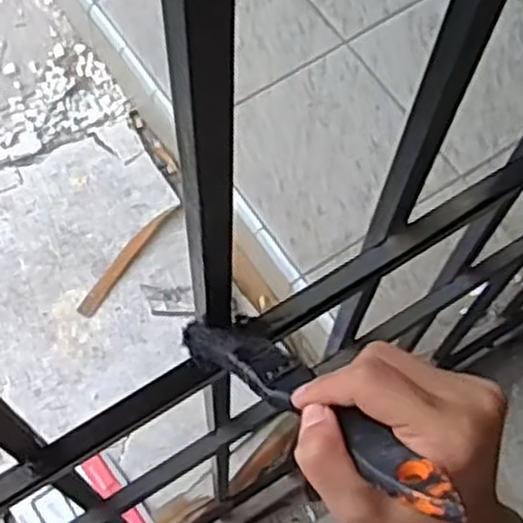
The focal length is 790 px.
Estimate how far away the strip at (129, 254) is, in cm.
126.4
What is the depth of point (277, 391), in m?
0.332
